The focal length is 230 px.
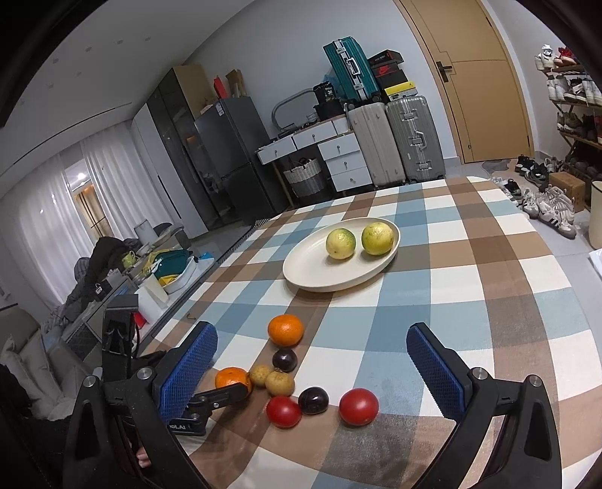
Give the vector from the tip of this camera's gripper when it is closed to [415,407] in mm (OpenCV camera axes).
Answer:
(84, 84, 19)

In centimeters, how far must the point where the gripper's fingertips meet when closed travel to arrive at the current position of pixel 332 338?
13.5

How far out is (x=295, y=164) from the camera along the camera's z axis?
2.347m

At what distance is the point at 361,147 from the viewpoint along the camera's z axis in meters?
1.720

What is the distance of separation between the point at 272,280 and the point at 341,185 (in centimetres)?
178.7

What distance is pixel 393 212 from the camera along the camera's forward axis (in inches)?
18.17

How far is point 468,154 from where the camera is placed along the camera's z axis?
172.7cm

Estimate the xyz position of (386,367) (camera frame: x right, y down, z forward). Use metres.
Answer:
(0.070, 0.101, 0.194)

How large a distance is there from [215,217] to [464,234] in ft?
10.400

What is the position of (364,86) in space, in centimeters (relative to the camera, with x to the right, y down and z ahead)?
(41.9, -138.1, 141.8)

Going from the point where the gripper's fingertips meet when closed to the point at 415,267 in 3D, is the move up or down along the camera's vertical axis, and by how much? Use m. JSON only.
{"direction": "up", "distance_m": 0.027}

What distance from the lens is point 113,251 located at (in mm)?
1464

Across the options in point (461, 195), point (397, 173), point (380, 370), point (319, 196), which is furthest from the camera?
point (319, 196)

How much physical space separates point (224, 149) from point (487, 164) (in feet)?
8.862

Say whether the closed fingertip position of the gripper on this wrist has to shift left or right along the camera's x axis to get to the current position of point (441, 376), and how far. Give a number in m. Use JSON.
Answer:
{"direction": "right", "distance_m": 0.049}

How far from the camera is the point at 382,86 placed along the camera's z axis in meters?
1.426

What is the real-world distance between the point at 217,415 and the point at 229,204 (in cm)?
288.7

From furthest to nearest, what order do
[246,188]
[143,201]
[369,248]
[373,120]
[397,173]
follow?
[143,201], [246,188], [397,173], [373,120], [369,248]

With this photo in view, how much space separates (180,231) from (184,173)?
1.436m

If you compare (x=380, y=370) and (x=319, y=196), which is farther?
(x=319, y=196)

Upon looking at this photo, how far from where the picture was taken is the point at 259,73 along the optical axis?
192.1 cm

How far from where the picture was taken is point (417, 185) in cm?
54.7

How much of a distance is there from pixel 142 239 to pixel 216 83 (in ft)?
6.414

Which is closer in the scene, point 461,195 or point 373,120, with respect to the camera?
point 461,195

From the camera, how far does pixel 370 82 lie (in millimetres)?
1390

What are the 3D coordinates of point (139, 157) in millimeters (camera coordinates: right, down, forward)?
(-2803, -1671, 2694)
